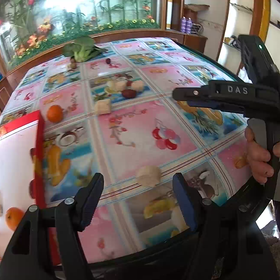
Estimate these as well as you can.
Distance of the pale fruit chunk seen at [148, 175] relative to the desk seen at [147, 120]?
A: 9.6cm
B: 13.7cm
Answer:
A
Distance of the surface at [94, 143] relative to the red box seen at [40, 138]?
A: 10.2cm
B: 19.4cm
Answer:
A
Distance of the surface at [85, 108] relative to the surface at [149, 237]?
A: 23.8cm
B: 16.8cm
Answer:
A
